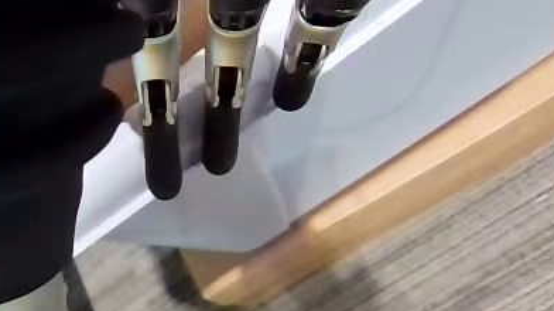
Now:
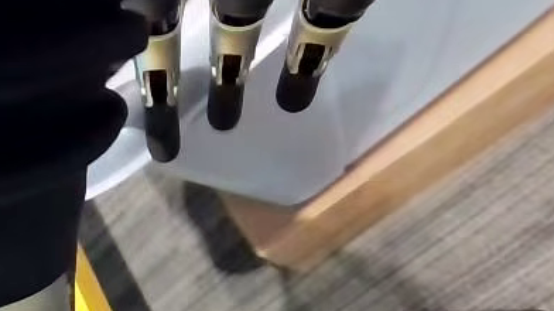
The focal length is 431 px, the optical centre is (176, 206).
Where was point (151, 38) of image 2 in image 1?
on the gripper
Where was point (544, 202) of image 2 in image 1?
[478, 266]
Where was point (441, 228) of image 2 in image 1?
[382, 280]
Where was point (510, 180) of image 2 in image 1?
[449, 241]
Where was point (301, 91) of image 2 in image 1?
on the gripper
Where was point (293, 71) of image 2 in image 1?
on the gripper
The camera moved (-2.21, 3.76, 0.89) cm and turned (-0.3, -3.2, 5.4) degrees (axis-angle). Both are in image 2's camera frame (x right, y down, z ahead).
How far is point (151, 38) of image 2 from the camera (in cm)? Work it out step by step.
Same point in image 1: it moves with the camera, so can't triangulate
Estimated depth ≈ 10.9 cm
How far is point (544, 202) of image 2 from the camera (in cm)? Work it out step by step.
Same point in image 1: (478, 266)
Lens distortion: small
Corrected for the turn = (478, 266) rotated by (0.3, 3.2, -5.4) degrees = (520, 235)
Shift in y = 235 − 202 = 33 px
Pixels from centre = 235 − 206 = 29 px
Depth = (focal length × move down − pixels from centre × move ahead) ÷ shift = (431 × 3.76 − 29 × 0.89) ÷ 33 = (1620.56 − 25.81) ÷ 33 = 1594.75 ÷ 33 = 48.3 cm
